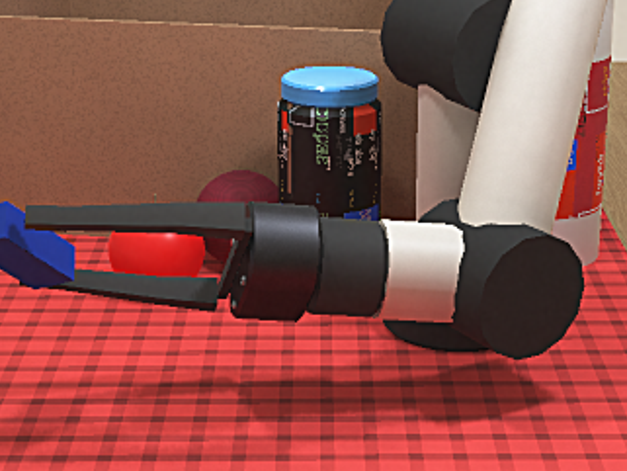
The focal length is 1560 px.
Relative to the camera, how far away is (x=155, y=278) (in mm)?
933

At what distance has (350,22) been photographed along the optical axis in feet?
4.577

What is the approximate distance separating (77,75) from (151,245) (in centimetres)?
18.7

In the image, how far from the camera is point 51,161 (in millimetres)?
1214

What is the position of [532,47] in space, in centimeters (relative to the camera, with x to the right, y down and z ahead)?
(12.9, -11.1, 92.2)

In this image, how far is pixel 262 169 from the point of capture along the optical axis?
1184 mm

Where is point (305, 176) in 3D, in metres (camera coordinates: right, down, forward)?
(-0.005, -0.040, 1.071)

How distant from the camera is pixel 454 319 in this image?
35.80 inches

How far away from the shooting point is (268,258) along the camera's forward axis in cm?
86.2

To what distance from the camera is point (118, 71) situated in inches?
46.47

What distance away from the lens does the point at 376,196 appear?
1.092 m

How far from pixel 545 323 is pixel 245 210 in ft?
0.632
